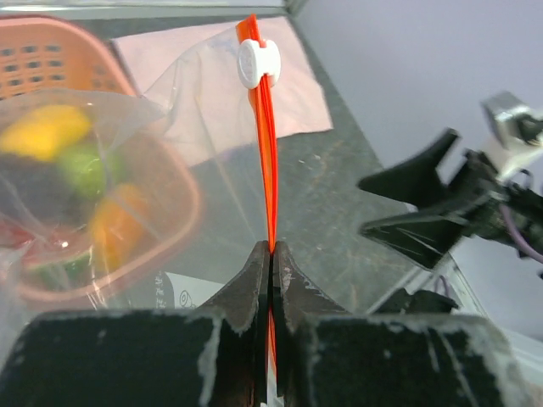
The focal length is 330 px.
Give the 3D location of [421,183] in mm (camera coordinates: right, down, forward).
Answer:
(172, -23, 392)

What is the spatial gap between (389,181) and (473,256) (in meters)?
0.54

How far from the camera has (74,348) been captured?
31 mm

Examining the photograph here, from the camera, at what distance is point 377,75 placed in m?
0.79

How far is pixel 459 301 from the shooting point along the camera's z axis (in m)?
0.79

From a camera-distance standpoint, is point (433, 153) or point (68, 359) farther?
point (433, 153)

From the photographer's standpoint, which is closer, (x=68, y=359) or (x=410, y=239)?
(x=68, y=359)

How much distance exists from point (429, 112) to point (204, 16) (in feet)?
1.75

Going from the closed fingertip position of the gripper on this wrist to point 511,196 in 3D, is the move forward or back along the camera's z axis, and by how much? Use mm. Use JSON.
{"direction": "forward", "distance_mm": 175}

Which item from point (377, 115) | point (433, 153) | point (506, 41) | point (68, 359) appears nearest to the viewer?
point (68, 359)

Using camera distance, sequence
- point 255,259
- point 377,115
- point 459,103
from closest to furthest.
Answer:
point 255,259 < point 459,103 < point 377,115

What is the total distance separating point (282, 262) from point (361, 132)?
77.4cm

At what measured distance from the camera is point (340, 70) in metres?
0.86

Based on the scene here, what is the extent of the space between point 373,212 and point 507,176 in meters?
0.45

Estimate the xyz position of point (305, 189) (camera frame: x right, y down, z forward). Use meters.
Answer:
(0.059, -0.027, 0.676)

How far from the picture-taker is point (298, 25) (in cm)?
87.2

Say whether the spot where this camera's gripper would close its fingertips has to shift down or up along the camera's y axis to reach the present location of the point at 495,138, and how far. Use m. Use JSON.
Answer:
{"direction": "up", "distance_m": 0.081}

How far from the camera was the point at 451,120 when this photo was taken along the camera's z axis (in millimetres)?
705

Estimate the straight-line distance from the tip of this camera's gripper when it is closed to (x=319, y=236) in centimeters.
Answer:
51.1

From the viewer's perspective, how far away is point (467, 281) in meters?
0.82

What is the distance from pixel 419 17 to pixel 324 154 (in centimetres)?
34.3

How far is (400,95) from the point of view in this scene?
766mm

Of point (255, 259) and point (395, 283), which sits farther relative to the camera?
point (395, 283)

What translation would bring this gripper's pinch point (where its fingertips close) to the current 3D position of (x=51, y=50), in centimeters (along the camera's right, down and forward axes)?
(-25.5, -19.3, 22.4)

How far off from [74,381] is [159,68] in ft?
2.09

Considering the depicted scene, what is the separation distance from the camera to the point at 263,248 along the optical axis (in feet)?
0.42

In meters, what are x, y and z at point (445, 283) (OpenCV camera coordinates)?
(0.402, 0.192, 0.780)
